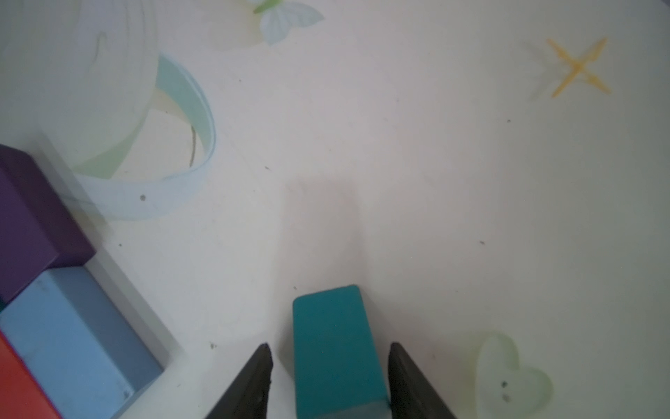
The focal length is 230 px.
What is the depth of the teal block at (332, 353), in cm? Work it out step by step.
Real size: about 2.8 cm
Endpoints: (294, 355), (375, 351)
Size in the image = sqrt((375 - 294)^2 + (355 - 351)^2) = 81 px
Depth = focal length * real size / size in the image = 230 * 2.8 / 81 = 8.0 cm
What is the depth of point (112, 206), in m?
0.112
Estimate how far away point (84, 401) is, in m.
0.093
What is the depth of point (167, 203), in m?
0.111
